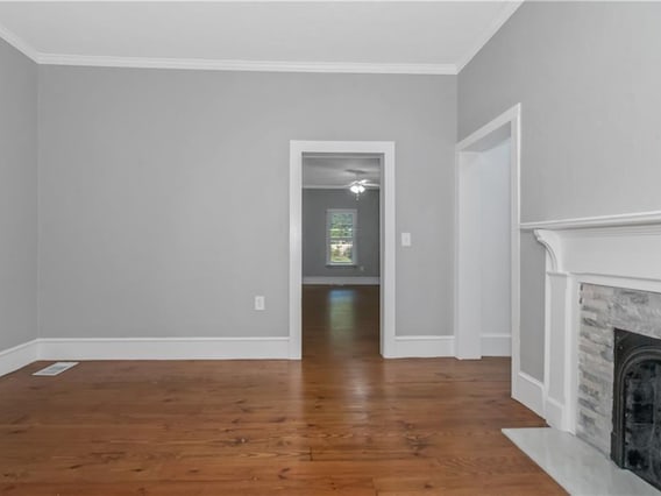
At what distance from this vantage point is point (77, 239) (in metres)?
3.53

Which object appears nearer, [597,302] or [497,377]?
[597,302]

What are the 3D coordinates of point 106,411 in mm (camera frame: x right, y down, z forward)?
(-1415, 1032, 2476)

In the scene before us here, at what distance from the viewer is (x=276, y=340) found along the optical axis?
369 cm

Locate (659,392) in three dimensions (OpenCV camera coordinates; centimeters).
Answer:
(142, 63, 180)

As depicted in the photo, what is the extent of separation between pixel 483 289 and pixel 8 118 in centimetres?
438

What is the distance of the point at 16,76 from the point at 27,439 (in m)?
2.87

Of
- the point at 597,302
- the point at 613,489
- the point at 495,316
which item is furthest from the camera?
the point at 495,316

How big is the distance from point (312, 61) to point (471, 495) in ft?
11.3

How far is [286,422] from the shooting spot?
2357 millimetres

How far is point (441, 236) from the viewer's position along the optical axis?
12.6ft

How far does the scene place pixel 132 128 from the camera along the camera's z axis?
357cm

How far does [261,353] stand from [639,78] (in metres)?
3.22

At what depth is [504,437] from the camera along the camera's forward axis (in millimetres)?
2250

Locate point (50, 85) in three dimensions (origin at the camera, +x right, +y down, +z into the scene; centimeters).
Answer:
(-251, -145, 350)

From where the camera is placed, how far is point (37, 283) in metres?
3.49

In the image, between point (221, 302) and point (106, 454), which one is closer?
point (106, 454)

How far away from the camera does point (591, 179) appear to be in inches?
82.4

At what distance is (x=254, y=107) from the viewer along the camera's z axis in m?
3.68

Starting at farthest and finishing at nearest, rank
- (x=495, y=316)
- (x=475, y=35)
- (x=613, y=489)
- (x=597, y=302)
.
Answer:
(x=495, y=316) → (x=475, y=35) → (x=597, y=302) → (x=613, y=489)

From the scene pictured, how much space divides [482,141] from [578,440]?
2240mm

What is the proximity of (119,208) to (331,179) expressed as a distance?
257 inches

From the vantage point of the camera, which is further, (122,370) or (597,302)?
(122,370)
